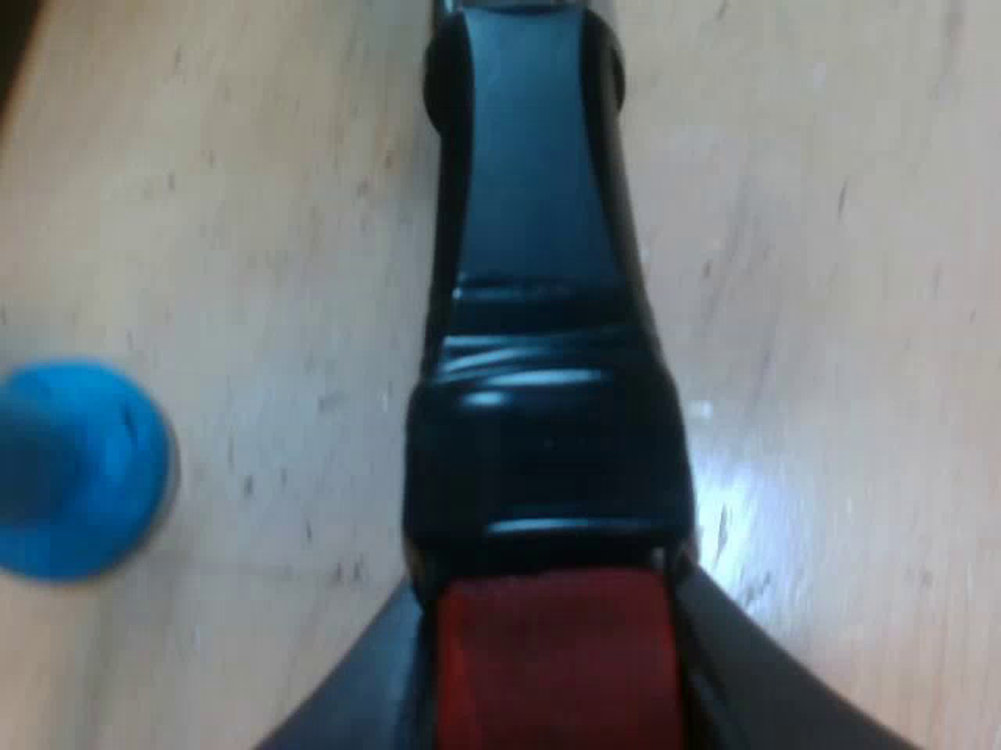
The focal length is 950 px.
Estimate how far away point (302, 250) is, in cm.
23.7
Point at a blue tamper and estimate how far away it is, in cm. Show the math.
Pixel: (85, 438)
Edges: (86, 363), (86, 577)
Size in the image = 577 - 363 = 214 px
Real size ≈ 4.9 cm
Distance = focal length × real size / size in the image = 950 × 4.9 / 214 = 21.8 cm
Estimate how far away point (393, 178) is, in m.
0.240
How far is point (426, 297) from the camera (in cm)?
23.1
